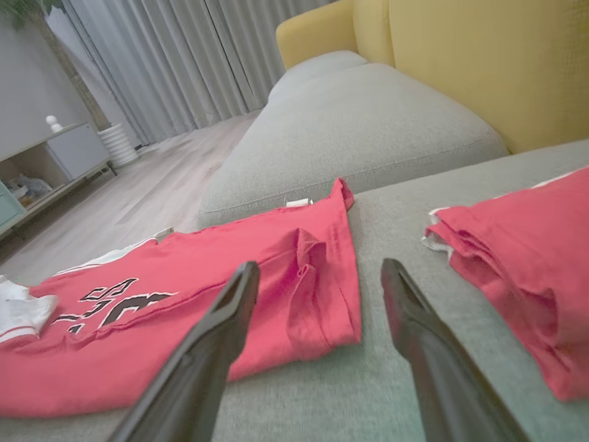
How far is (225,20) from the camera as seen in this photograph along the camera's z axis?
3133 millimetres

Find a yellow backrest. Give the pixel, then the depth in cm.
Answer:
(536, 61), 39.6 cm

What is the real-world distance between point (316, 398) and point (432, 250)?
12.8cm

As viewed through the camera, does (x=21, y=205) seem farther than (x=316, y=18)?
No

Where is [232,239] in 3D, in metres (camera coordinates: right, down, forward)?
(-0.065, 0.020, 0.322)

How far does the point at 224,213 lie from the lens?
53.5cm

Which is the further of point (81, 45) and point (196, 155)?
point (81, 45)

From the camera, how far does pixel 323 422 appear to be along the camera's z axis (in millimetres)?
132

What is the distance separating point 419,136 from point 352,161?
0.114 m

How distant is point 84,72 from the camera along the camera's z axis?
3.188m

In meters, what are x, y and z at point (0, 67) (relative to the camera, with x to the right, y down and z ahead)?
(-2.241, -1.174, 2.422)

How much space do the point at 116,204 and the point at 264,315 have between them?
2.207 metres

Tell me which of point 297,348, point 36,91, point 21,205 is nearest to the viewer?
point 297,348

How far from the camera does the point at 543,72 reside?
0.392 m

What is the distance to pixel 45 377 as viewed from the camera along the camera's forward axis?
20.5cm

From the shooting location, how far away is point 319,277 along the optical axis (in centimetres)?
19.9

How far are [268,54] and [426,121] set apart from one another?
125.25 inches

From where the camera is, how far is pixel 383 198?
31.1cm
